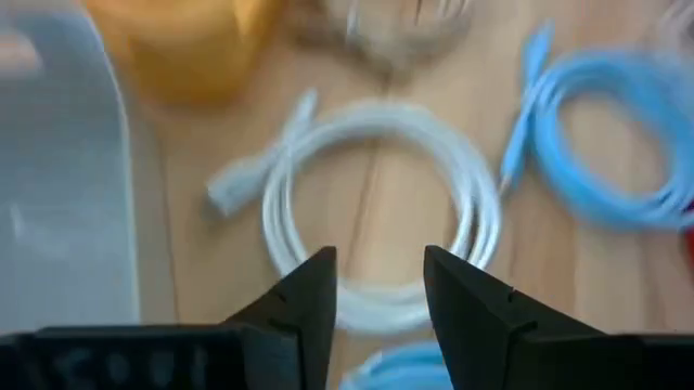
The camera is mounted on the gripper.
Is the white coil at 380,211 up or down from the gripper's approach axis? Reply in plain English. It's down.
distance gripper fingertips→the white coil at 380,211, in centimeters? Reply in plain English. Something like 11 cm.
